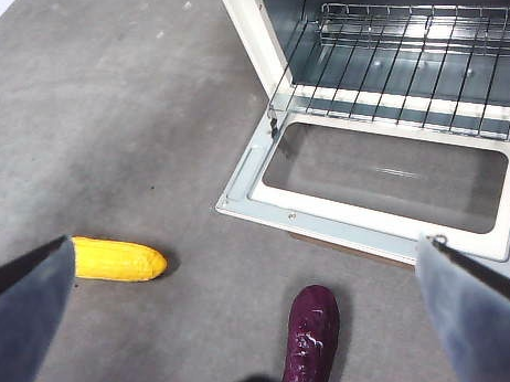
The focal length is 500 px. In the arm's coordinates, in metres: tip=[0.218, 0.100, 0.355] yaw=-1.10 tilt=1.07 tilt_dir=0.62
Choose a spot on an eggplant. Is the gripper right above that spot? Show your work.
Eggplant: pixel (310, 336)
Spot straight below the gripper: below the image
Error right in the image ≈ -0.030 m
Error up in the image ≈ 0.077 m
Image right, in the arm's axes = (cos(yaw), sin(yaw)) = (cos(-1.10), sin(-1.10)) = (0.454, -0.891)
Image up, in the arm's axes = (-sin(yaw), cos(yaw)) = (0.891, 0.454)
Move = error right × image right + error up × image up = -0.030 × (0.454, -0.891) + 0.077 × (0.891, 0.454) = (0.055, 0.062) m
New position = tip + move = (0.218, 0.100) + (0.055, 0.062) = (0.273, 0.162) m
Distance to move = √(0.055² + 0.062²) = 0.083 m
Lined up (within 0.02 m)? 0.083 ≥ 0.02, so no
